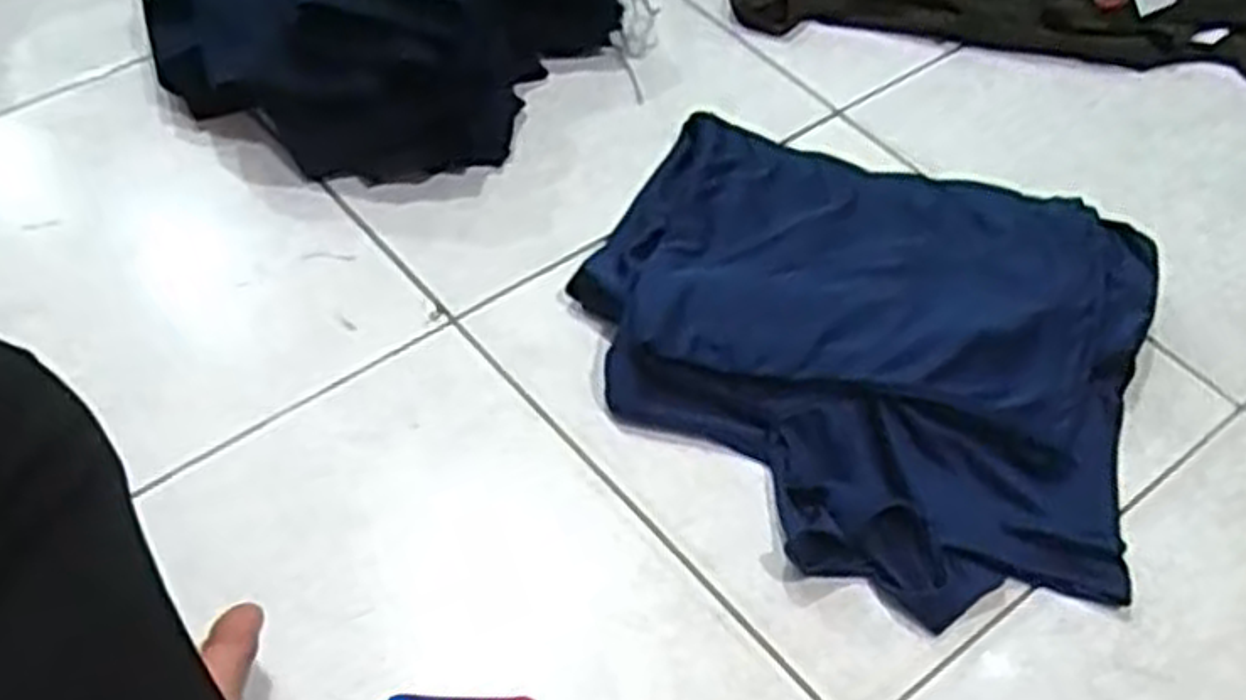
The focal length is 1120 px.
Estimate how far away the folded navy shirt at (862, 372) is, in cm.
77.4
